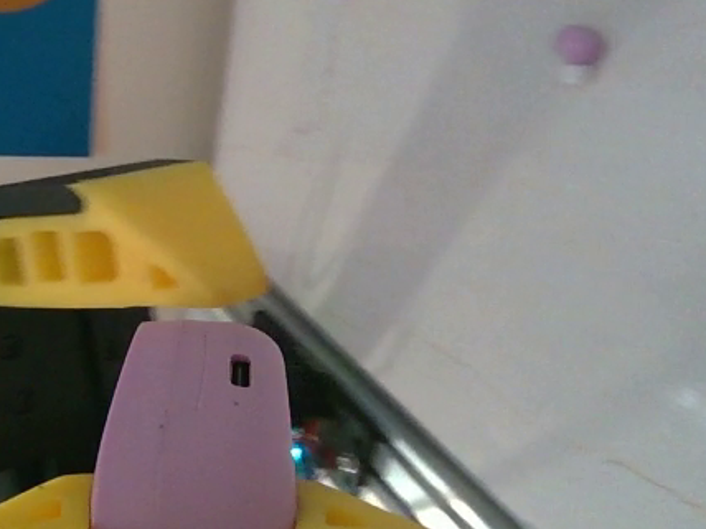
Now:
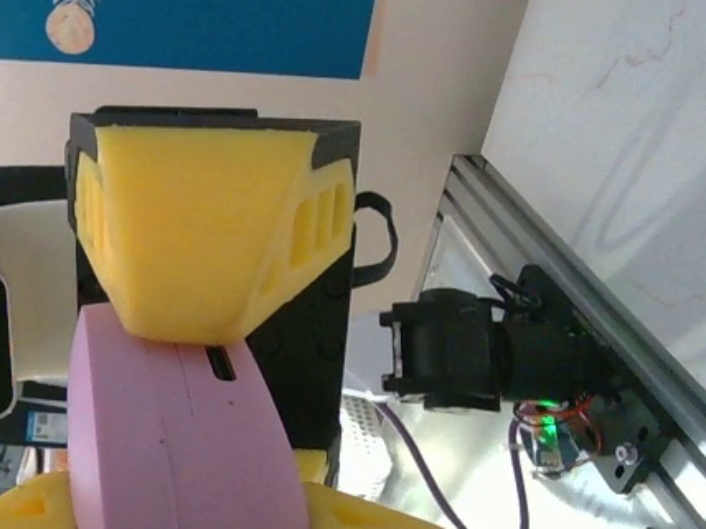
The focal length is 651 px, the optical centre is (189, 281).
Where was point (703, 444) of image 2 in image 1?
[399, 442]
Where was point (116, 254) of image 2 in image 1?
moved
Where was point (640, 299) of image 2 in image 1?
[339, 327]
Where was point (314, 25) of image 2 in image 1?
[40, 109]
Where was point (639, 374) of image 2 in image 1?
[348, 392]
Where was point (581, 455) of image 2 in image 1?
[319, 473]
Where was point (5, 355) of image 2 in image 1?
moved
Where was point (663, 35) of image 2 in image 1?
[319, 109]
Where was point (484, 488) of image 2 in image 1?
hidden
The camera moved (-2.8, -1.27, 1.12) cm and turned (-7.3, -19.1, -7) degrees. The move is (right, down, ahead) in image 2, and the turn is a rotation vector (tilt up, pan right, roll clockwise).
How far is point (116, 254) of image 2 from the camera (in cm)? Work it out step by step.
Same point in image 1: it moved, so can't triangulate
Depth ≈ 8.9 cm
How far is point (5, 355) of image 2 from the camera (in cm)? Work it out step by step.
Same point in image 1: it moved, so can't triangulate
Depth ≈ 16.6 cm
